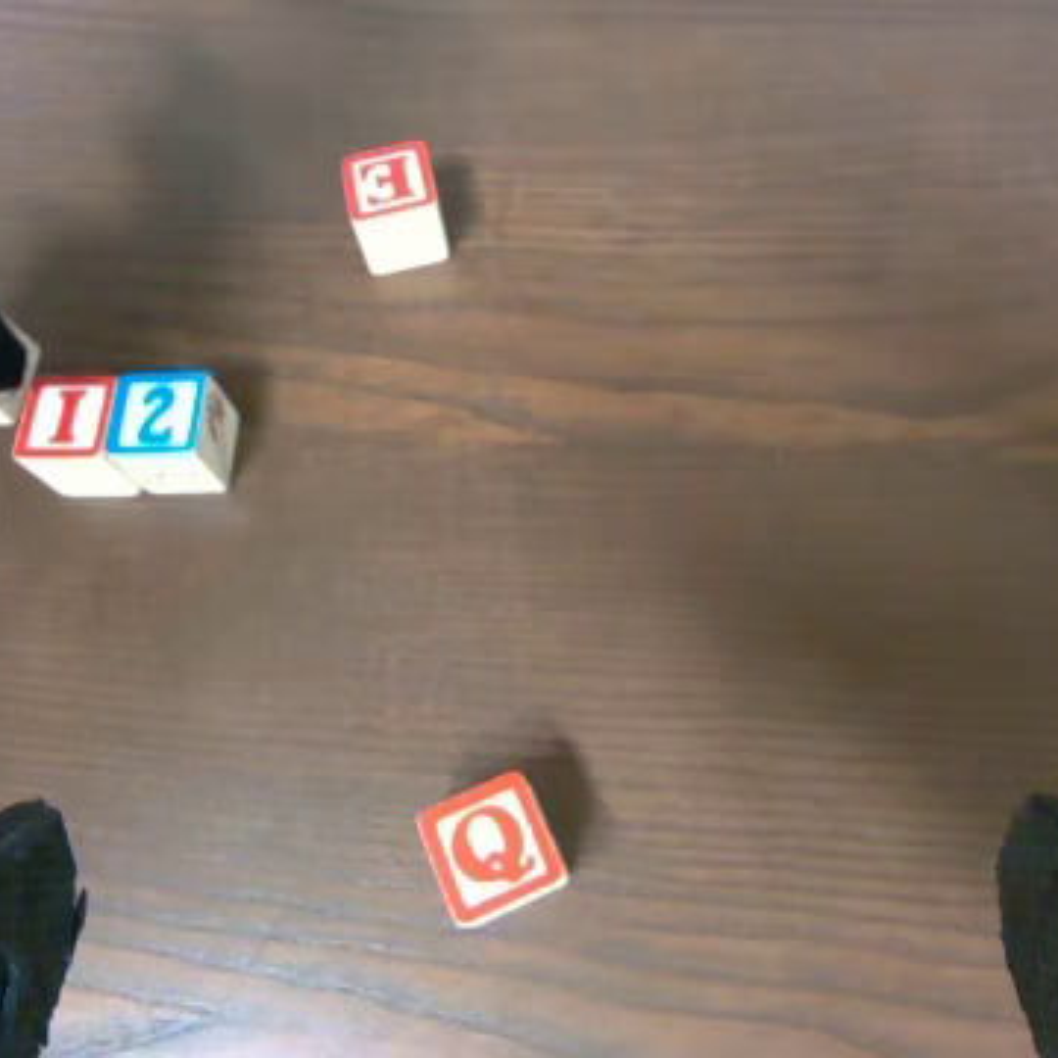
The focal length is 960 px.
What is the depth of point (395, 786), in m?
0.279
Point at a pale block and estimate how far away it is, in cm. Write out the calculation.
Pixel: (57, 451)
Edges: (74, 377), (74, 495)
Apparent size = 495 - 377 = 118 px
Physical size ≈ 3.8 cm
Depth = focal length × physical size / apparent size = 960 × 3.8 / 118 = 30.9 cm
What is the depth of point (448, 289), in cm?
34.3
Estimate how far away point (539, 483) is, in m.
0.311
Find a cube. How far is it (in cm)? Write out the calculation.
Pixel: (392, 192)
Edges: (381, 147), (407, 268)
Apparent size = √((407 - 381)² + (268 - 147)²) = 124 px
Physical size ≈ 4.1 cm
Depth = focal length × physical size / apparent size = 960 × 4.1 / 124 = 31.7 cm
